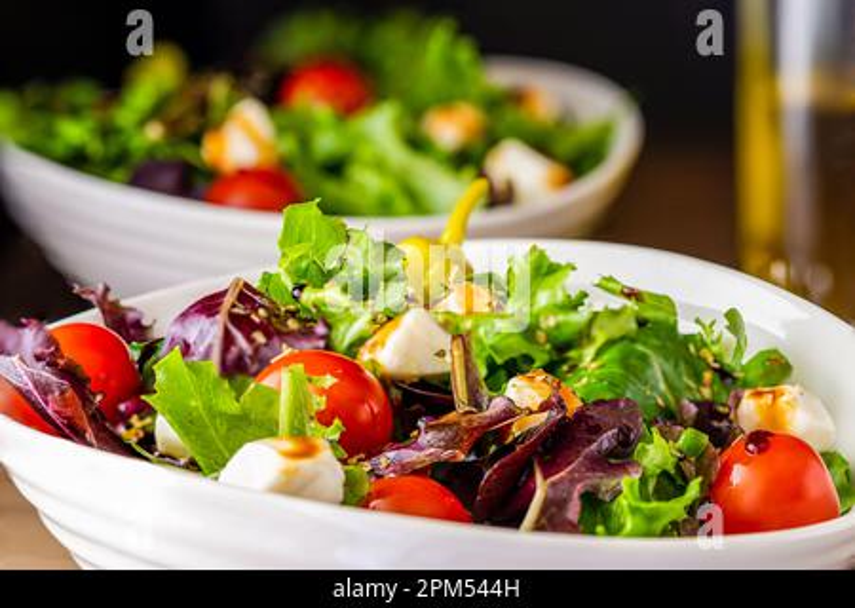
How much distance separates the camera from the spot at (358, 396)?
a: 52 cm
b: 212 cm
c: 83 cm
d: 133 cm
a
How far is the small mozzarella ball near (287, 468) from where the picture was taken?
a: 100 cm
b: 48 cm
b
Looking at this photo, what's the depth of the arugula leaf near (646, 373)?
a: 162 cm
b: 56 cm
c: 95 cm
d: 33 cm
b
What's the camera's distance to the halved cherry tomato near (342, 398)?
a: 52 cm
b: 91 cm
a
Determine whether the salad greens near (211, 409) is positioned at a distance of less than 70 cm from the camera.
a: Yes
b: No
a
What's the distance from my viewpoint to the purple lettuce leaf near (240, 331)?
a: 54 cm
b: 14 cm
c: 7 cm
d: 27 cm
a
distance from camera to the green lettuce leaf near (337, 276)?
a: 118 cm
b: 56 cm
c: 27 cm
d: 249 cm
b
Now find how far the purple lettuce leaf near (240, 331) is from the small mozzarella ball near (287, 468).
a: 7 cm
b: 15 cm
a
